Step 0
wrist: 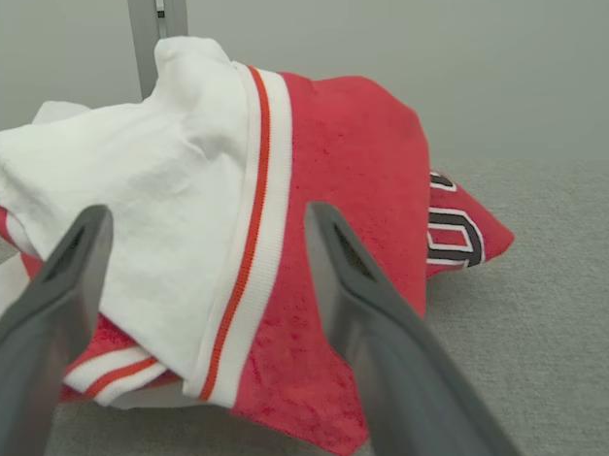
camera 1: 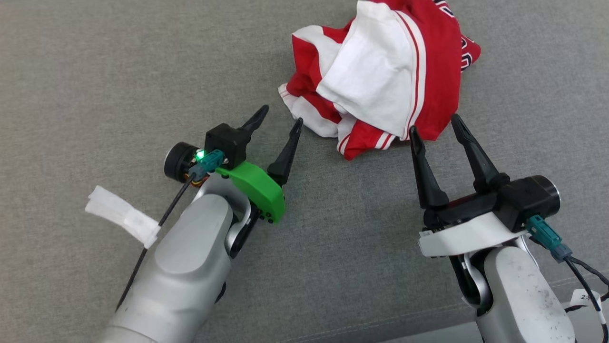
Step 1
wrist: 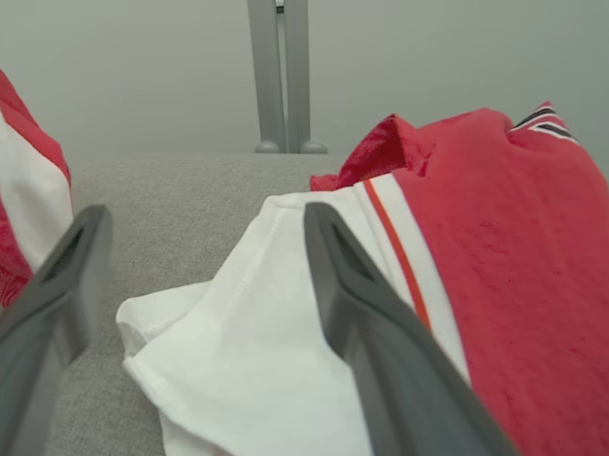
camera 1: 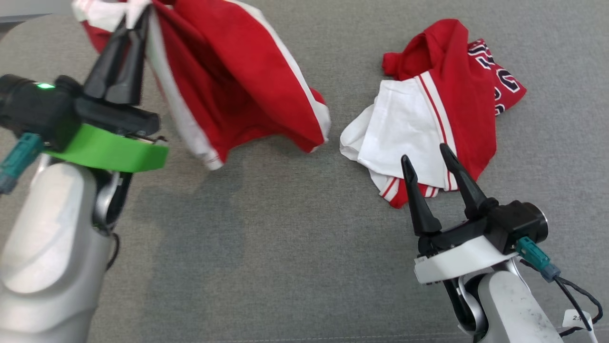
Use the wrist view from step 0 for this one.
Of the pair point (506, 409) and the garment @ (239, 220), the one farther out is point (506, 409).
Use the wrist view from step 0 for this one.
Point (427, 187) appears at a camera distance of 7.9 inches.
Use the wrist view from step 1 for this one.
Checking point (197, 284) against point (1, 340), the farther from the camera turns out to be point (197, 284).
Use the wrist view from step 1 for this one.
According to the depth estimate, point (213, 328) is 8.2 inches from the camera.
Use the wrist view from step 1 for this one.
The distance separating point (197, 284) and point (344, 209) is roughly 3.4 inches.
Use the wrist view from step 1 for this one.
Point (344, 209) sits 8.8 inches from the camera.
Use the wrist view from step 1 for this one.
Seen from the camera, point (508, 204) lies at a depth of 7.7 inches.
